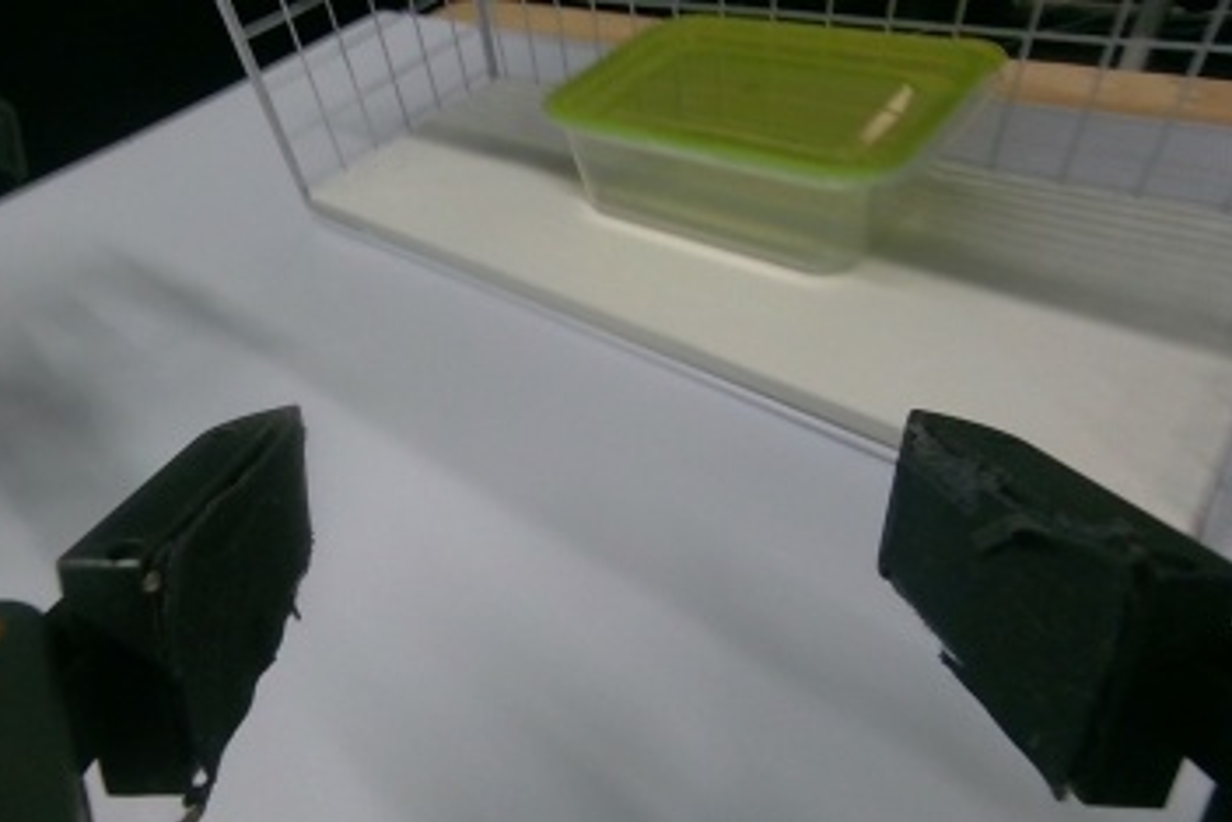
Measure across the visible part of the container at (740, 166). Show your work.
Actual size ~ 13.5 cm
Edge pixels: (563, 125), (925, 158)
Size in pixels = sqrt((925 - 563)**2 + (158 - 125)**2) = 364 px
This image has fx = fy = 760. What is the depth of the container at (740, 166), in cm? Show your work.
Depth = focal length * actual size / size in pixels = 760 * 13.5 / 364 = 28.2 cm
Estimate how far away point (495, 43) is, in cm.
48.2
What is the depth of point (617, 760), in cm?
19.3
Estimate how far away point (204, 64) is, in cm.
75.1
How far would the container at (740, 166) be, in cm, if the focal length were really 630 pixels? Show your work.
Depth = focal length * actual size / size in pixels = 630 * 13.5 / 364 = 23.4 cm
